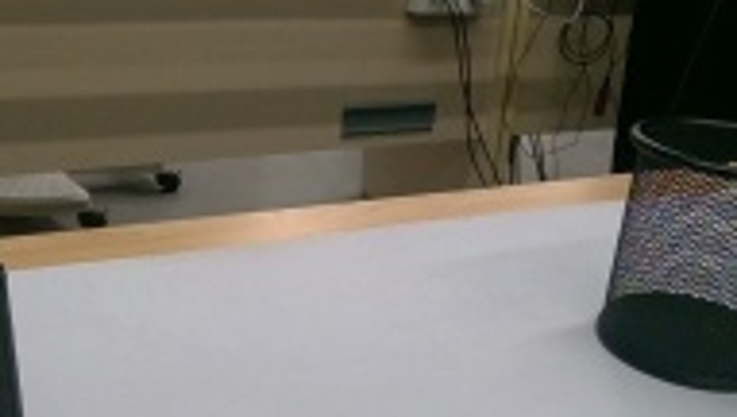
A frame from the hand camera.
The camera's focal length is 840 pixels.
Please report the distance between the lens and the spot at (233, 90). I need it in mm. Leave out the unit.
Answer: 1547
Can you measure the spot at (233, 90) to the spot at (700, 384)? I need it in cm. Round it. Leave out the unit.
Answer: 128
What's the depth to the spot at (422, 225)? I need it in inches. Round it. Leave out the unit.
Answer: 20
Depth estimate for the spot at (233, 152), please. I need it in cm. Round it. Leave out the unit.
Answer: 160
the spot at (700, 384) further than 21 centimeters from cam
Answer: yep
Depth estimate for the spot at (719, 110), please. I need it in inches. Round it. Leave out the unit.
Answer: 61
